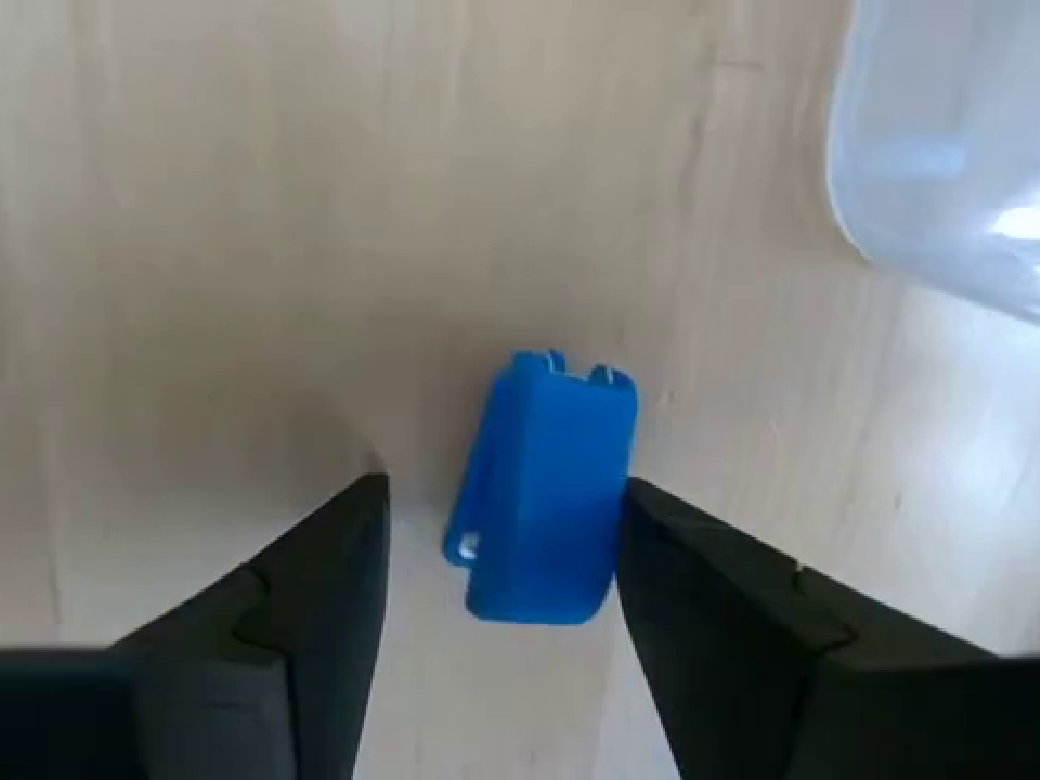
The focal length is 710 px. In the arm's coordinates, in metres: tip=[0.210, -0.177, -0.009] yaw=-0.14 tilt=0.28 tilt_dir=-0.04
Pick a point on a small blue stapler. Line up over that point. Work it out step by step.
Small blue stapler: pixel (538, 510)
Spot straight below the gripper: (510, 506)
Error right in the picture: about 0.000 m
Error up in the picture: about 0.005 m
Picture right, in the arm's axes = (cos(yaw), sin(yaw)) = (cos(-0.14), sin(-0.14)) = (0.990, -0.140)
Picture up, in the arm's axes = (-sin(yaw), cos(yaw)) = (0.140, 0.990)
Move = error right * picture right + error up * picture up = 0.000 * (0.990, -0.140) + 0.005 * (0.140, 0.990) = (0.001, 0.005) m
Goal = tip + move = (0.210, -0.177) + (0.001, 0.005) = (0.211, -0.172) m
Length of the move = sqrt(0.001^2 + 0.005^2) = 0.005 m
Lined up already (within 0.02 m)? 0.005 < 0.02, so yes
